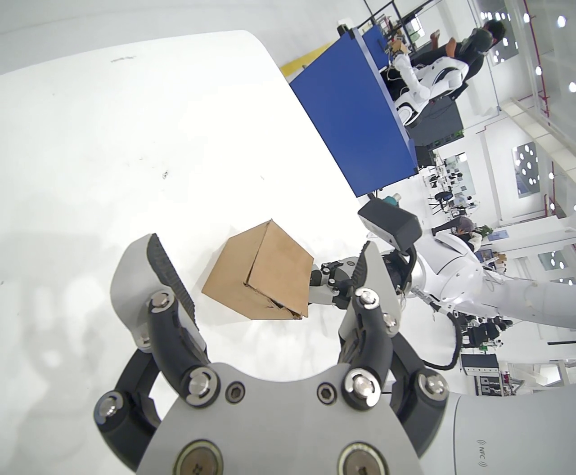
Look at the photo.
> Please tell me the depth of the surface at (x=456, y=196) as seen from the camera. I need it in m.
About 5.419m.
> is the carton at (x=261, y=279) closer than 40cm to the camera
Yes.
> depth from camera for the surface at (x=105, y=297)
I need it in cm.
About 17.6cm.
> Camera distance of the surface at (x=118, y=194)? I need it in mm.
About 200mm.
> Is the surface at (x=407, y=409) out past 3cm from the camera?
Yes.
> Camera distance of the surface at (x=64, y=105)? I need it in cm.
About 18.0cm.
